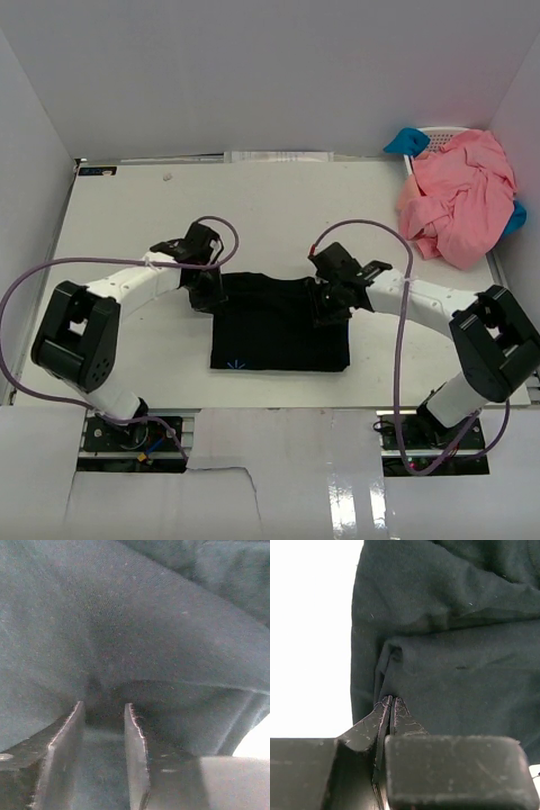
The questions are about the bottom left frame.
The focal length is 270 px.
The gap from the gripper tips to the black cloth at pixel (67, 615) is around 2.2 inches.
